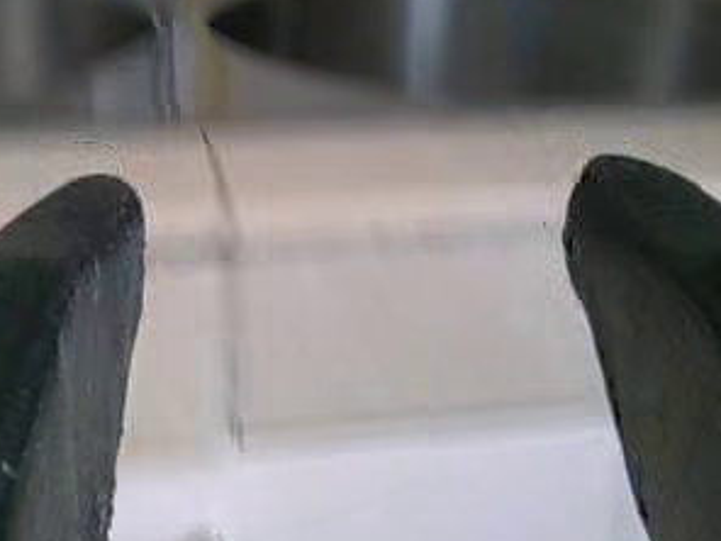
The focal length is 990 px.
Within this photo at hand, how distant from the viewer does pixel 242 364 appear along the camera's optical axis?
0.314 m

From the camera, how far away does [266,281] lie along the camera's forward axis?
302 millimetres

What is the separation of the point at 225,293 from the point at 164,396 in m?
0.040

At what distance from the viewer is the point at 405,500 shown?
35.8 centimetres

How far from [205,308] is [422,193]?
7.8cm

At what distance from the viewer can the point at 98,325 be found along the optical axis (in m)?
0.079

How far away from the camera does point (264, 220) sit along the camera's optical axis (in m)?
0.300

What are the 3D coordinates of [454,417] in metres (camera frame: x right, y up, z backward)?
(0.030, -0.048, -0.346)

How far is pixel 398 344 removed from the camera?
0.325 meters

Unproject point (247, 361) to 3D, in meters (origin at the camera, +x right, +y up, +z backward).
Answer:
(-0.036, -0.028, -0.314)

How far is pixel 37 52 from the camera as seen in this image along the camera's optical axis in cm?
67.9

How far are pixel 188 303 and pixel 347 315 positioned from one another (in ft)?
0.164

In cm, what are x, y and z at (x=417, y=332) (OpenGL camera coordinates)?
(1.7, -1.9, -32.5)

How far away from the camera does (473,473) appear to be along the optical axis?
360 millimetres

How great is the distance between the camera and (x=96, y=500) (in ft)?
0.258

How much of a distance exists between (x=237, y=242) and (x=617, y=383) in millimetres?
208

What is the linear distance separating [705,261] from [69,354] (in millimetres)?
48
